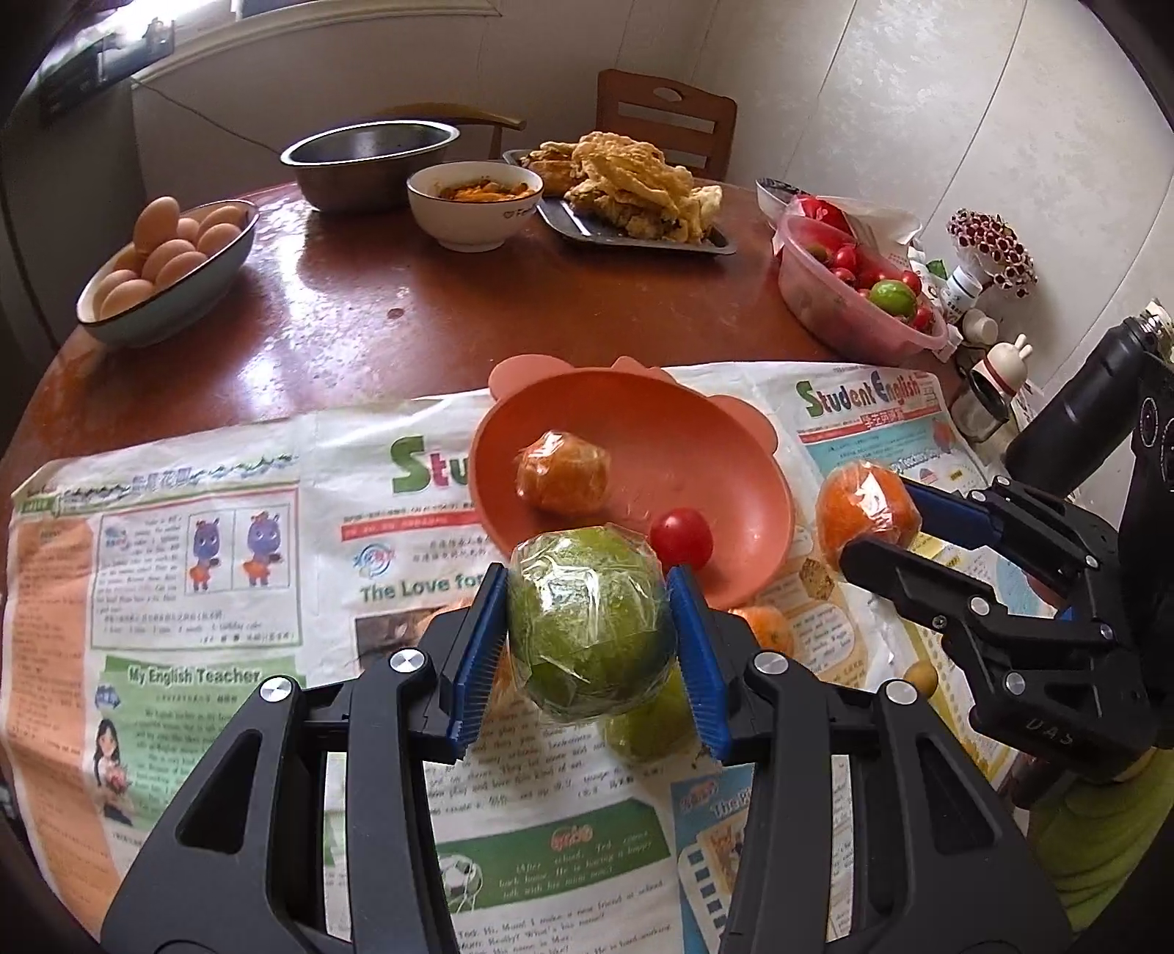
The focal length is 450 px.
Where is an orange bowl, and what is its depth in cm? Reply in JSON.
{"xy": [682, 432], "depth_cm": 24.8}
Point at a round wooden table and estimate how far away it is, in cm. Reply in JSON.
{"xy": [366, 322], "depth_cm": 27.0}
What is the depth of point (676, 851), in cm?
13.2
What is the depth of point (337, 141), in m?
0.358
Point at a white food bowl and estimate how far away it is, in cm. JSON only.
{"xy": [472, 205], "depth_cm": 28.3}
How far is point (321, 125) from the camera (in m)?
0.700
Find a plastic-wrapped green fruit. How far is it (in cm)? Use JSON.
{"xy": [591, 624], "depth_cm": 9.6}
